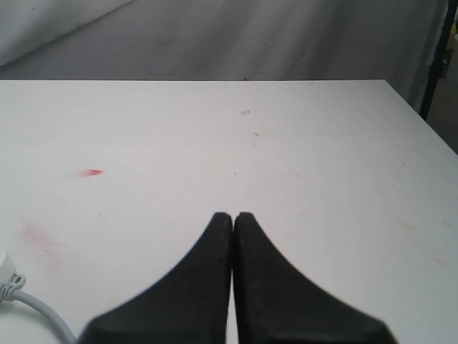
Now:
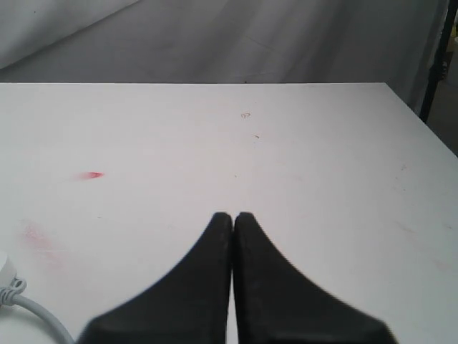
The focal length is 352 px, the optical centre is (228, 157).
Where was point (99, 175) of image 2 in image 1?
[99, 172]
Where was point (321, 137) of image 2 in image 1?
[321, 135]
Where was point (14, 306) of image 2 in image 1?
[14, 301]
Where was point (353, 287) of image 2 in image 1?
[352, 283]
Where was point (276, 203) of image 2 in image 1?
[276, 200]
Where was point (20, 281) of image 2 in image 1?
[19, 277]
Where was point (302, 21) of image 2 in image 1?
[302, 18]
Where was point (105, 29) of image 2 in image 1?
[104, 26]
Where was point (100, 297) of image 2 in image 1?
[100, 293]
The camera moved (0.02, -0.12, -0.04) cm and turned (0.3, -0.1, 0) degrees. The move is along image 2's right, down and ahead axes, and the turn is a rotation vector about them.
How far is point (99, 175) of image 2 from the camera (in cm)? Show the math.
Match in image 1: (99, 172)
Lens distortion: small
Corrected for the turn = (99, 172) rotated by (-0.3, 0.1, 0) degrees = (100, 174)
Parallax in x = 100 − 99 = 1 px, too small to triangulate
Depth ≈ 43.3 cm
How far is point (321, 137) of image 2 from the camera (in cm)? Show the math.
Match in image 1: (321, 135)
Lens distortion: small
Corrected for the turn = (321, 135) rotated by (-0.3, 0.1, 0) degrees = (322, 137)
Parallax in x = 322 − 321 = 1 px, too small to triangulate
Depth ≈ 51.5 cm
